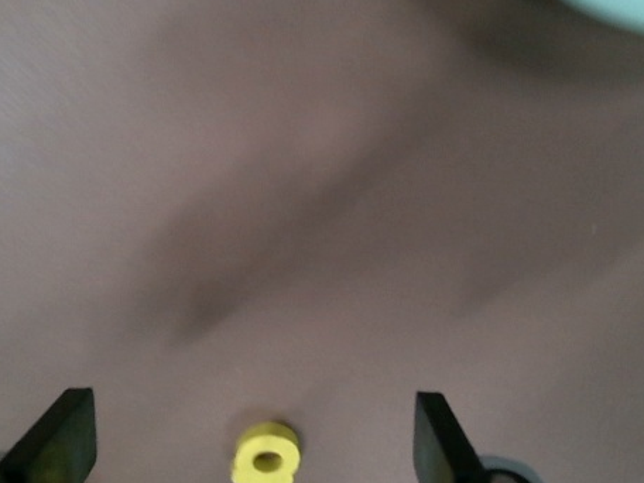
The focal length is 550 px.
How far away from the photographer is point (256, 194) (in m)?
0.180

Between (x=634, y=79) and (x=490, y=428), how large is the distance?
0.470 ft

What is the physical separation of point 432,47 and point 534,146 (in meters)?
0.051

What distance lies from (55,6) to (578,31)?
162 millimetres

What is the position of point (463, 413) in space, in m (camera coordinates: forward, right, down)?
(0.226, 0.056, 0.068)

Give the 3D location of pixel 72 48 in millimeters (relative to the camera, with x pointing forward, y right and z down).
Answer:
(155, -74, -57)

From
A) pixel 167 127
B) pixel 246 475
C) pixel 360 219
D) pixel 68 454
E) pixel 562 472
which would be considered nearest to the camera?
pixel 68 454

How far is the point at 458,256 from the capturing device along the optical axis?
0.656 ft

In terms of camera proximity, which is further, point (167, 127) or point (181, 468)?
point (181, 468)

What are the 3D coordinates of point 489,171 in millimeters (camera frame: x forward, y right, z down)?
(190, 57, -24)

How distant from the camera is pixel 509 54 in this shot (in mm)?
175

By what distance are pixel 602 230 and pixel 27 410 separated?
22.0 centimetres

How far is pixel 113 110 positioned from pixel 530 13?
134 millimetres

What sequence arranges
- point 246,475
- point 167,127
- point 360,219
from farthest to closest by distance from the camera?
1. point 246,475
2. point 360,219
3. point 167,127

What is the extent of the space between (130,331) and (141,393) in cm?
2.6

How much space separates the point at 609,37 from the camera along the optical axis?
17.8 centimetres

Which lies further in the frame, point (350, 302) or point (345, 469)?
point (345, 469)

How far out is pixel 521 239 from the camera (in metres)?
0.201

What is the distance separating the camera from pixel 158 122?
0.547 feet

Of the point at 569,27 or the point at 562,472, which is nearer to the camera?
the point at 569,27

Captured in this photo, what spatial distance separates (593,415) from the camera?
0.236m

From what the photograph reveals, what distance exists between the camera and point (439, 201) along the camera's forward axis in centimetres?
19.1

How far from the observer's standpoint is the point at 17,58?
154 mm
